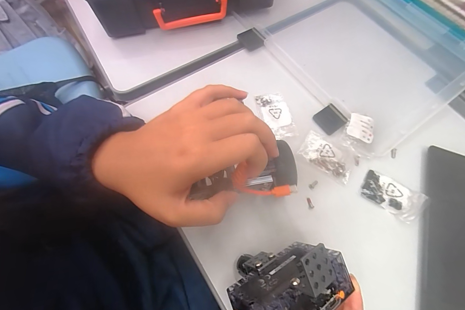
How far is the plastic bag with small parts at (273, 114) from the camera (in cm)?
34.6
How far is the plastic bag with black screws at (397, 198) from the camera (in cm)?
30.1
